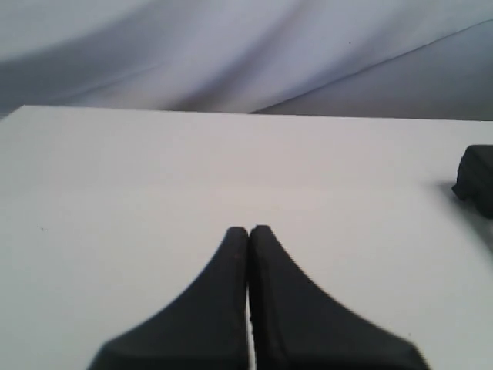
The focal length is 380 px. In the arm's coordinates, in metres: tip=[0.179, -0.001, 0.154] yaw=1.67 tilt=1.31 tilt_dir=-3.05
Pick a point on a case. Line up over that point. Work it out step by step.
Case: at (477, 177)
Where the gripper would land: below the picture
Error right in the picture ≈ 0.264 m
Error up in the picture ≈ 0.268 m
Picture right, in the arm's axes = (cos(yaw), sin(yaw)) = (cos(1.67), sin(1.67)) = (-0.099, 0.995)
Picture up, in the arm's axes = (-sin(yaw), cos(yaw)) = (-0.995, -0.099)
Move = error right * picture right + error up * picture up = 0.264 * (-0.099, 0.995) + 0.268 * (-0.995, -0.099) = (-0.293, 0.236) m
Goal = tip + move = (0.179, -0.001) + (-0.293, 0.236) = (-0.114, 0.235) m
Distance to move = sqrt((-0.293)^2 + 0.236^2) = 0.376 m
Already lined up (within 0.02 m)? 0.376 >= 0.02, so no
